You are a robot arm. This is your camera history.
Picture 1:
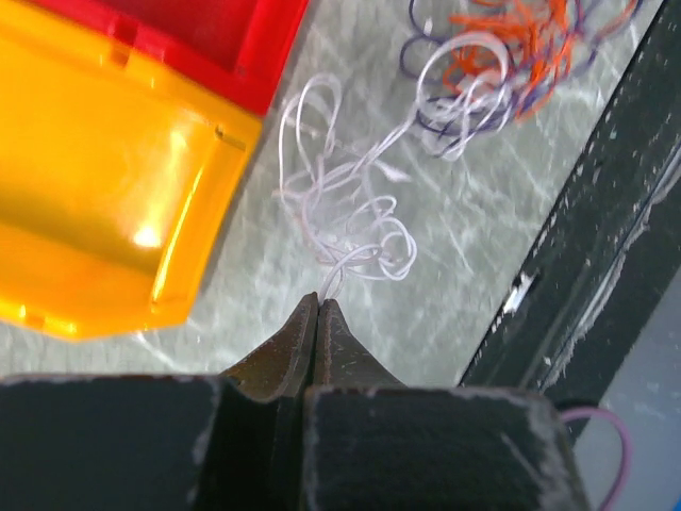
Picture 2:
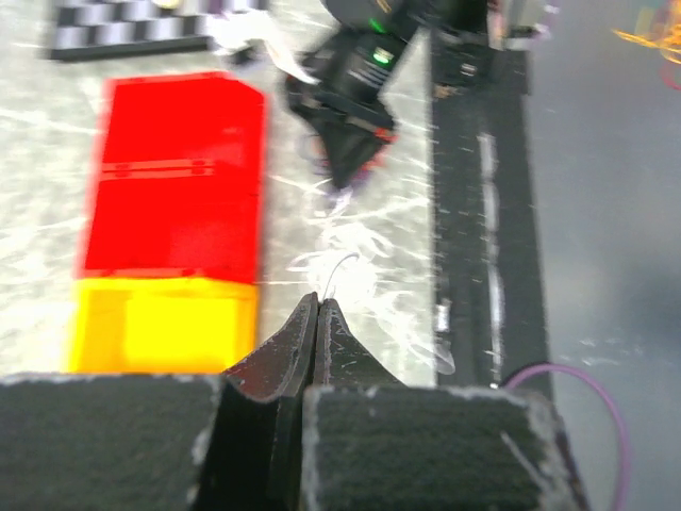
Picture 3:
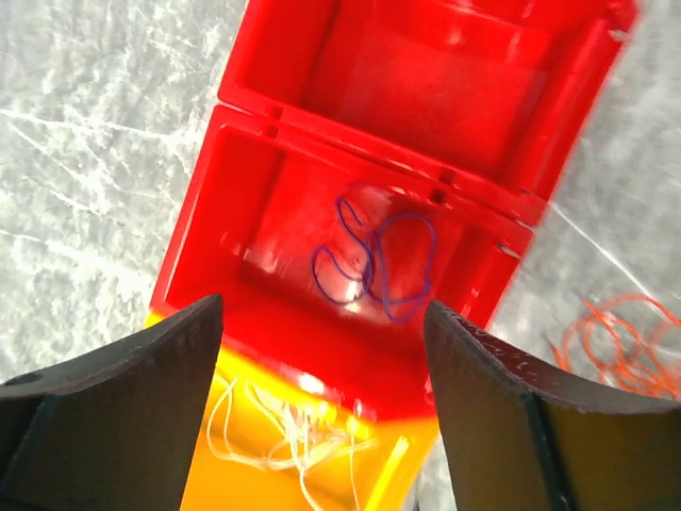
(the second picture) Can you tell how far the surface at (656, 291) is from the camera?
44.8 centimetres.
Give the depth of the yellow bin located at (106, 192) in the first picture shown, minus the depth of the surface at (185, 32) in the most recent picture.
-6.1 centimetres.
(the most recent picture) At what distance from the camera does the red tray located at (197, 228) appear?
23.0 centimetres.
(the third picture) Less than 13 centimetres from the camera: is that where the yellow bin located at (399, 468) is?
No.
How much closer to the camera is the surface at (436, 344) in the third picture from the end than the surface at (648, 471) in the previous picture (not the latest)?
11.0 centimetres.
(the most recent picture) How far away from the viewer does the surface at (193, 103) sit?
30.1 centimetres.
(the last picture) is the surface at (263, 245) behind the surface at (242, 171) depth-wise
Yes.
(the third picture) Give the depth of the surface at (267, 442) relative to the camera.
31.0 centimetres.
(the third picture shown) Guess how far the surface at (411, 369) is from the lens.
26.2 centimetres.
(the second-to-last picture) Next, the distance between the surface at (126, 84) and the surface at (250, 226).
22.7 centimetres.
